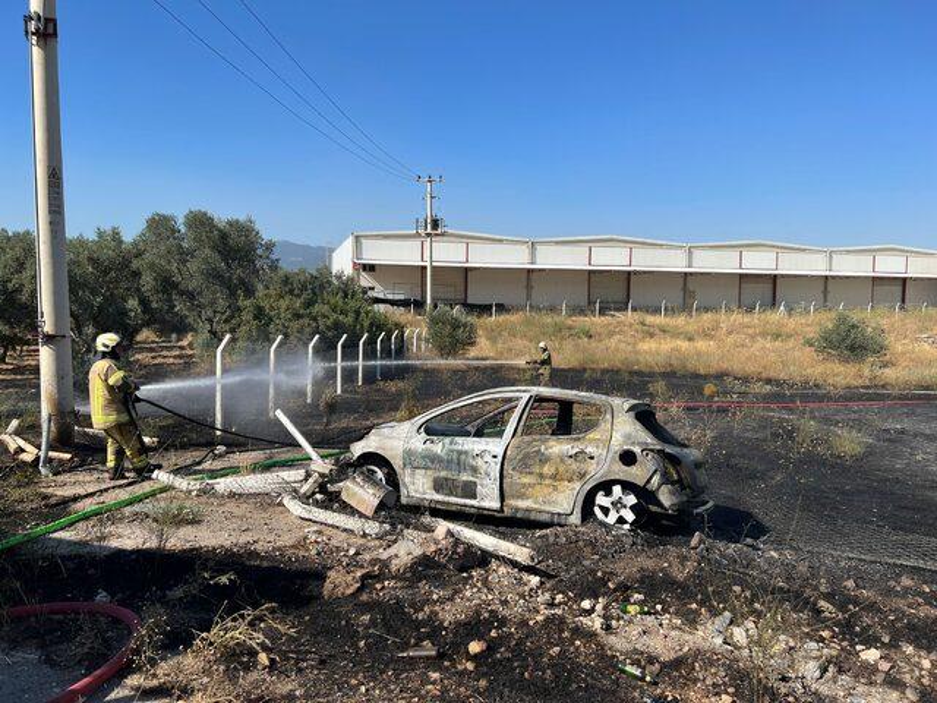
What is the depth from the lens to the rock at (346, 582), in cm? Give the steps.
Edge pixels: (323, 584), (364, 584)
Real span across the line of sight ≈ 29.7 cm
Apparent span = 364 - 323 = 41 px
Focal length ≈ 680 px
Distance = focal length × real span / apparent span = 680 × 29.7 / 41 = 492.6 cm
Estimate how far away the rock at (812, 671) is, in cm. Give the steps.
Edge pixels: (800, 670), (827, 670)
Real span across the line of sight ≈ 15.4 cm
Apparent span = 827 - 800 = 27 px
Distance = focal length × real span / apparent span = 680 × 15.4 / 27 = 387.9 cm
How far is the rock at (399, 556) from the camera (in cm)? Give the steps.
Edge pixels: (386, 569), (420, 544)
Real span across the line of sight ≈ 33.7 cm
Apparent span = √((420 - 386)² + (569 - 544)²) = 42 px
Distance = focal length × real span / apparent span = 680 × 33.7 / 42 = 545.6 cm
